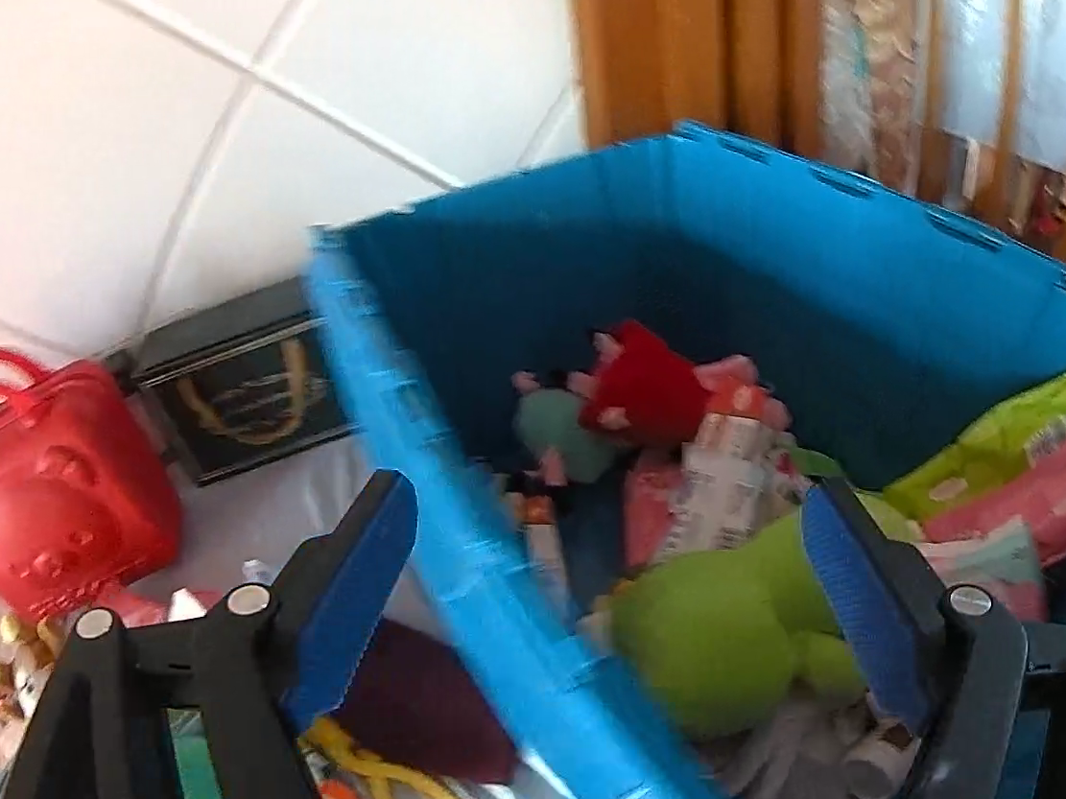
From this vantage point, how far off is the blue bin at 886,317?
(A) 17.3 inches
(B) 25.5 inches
(A)
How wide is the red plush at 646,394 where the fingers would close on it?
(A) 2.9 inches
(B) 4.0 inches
(B)
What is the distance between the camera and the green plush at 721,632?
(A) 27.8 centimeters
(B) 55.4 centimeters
(A)
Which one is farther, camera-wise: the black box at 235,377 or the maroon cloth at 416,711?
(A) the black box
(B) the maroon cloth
(A)
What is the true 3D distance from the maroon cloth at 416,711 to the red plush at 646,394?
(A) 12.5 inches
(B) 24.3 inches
(A)
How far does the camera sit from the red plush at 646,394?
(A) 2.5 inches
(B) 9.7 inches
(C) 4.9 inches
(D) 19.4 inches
(D)
